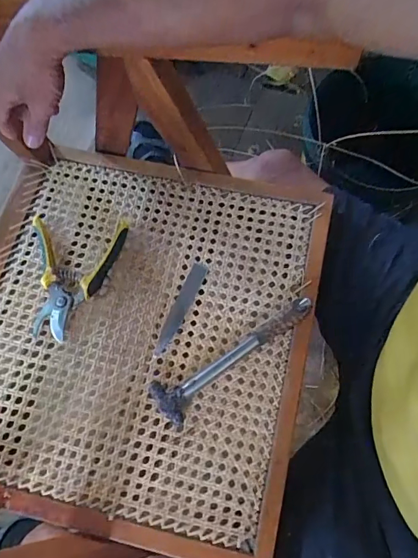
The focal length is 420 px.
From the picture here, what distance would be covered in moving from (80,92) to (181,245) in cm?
69.3

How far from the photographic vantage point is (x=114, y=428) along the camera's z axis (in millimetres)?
531

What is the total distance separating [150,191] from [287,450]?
0.404m

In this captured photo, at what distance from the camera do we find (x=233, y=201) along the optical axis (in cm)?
61.2

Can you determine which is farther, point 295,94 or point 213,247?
point 295,94

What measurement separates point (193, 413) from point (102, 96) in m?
0.421

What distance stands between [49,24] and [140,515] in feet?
1.717

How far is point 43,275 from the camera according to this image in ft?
1.891

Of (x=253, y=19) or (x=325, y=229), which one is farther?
(x=325, y=229)

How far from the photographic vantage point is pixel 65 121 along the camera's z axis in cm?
113.6

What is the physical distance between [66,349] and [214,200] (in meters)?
0.293

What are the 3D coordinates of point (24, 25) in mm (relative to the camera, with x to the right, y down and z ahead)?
(-162, -222, 368)

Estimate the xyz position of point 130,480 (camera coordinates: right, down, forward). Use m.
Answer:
(-0.096, 0.245, 0.512)

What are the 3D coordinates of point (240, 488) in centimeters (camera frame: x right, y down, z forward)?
(3.8, 25.3, 50.8)

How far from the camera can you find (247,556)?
48.7 centimetres

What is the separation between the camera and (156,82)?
500 millimetres

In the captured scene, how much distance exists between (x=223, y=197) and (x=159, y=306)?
7.25 inches

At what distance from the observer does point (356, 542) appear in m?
0.513

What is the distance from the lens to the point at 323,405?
38.17 inches

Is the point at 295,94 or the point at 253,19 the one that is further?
the point at 295,94

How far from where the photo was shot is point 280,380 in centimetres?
54.1

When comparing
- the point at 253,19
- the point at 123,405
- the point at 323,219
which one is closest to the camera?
the point at 253,19

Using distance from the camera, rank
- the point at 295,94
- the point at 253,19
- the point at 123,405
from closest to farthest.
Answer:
the point at 253,19, the point at 123,405, the point at 295,94
